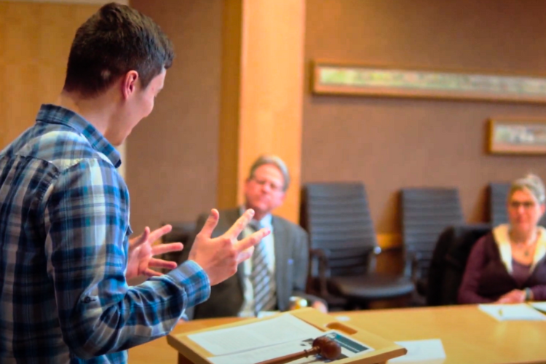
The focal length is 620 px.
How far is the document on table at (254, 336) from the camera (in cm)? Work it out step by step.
Edges: (188, 336), (321, 332)
Actual size ≈ 33.5 cm
Size in the image = √((321 - 188)² + (336 - 332)²) = 133 px
Distance = focal length · actual size / size in the image = 620 · 33.5 / 133 = 156.2 cm
